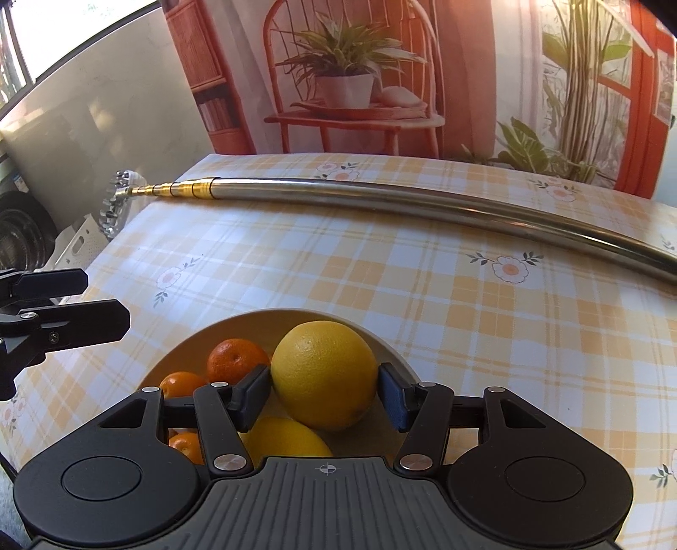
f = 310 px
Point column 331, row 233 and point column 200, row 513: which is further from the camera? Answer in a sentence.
Point column 331, row 233 is further away.
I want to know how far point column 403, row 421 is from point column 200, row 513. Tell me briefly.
Best guess: 2.7 inches.
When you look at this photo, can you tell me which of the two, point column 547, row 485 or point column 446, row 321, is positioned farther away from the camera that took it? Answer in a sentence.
Point column 446, row 321 is more distant.
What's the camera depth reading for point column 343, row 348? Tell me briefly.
4.5 inches, roughly.
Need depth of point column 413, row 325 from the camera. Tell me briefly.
Roughly 8.6 inches from the viewpoint.
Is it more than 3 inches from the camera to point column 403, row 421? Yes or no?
Yes
